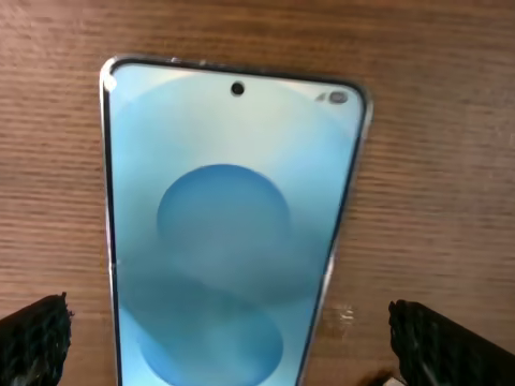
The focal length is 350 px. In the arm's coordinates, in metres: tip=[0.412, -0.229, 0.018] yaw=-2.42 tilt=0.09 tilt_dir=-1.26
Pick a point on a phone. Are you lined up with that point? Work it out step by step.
Phone: at (227, 216)
Going straight down, the gripper lands at: (232, 270)
Error right in the picture ≈ -0.001 m
Error up in the picture ≈ 0.020 m
Picture right, in the arm's axes = (cos(yaw), sin(yaw)) = (cos(-2.42), sin(-2.42)) = (-0.751, -0.661)
Picture up, in the arm's axes = (-sin(yaw), cos(yaw)) = (0.661, -0.751)
Move = error right × picture right + error up × picture up = -0.001 × (-0.751, -0.661) + 0.020 × (0.661, -0.751) = (0.014, -0.014) m
Goal = tip + move = (0.412, -0.229) + (0.014, -0.014) = (0.426, -0.243) m
Length of the move = √(0.014² + (-0.014)²) = 0.01980 m
Lined up (within 0.02 m)? 0.01980 < 0.02, so yes
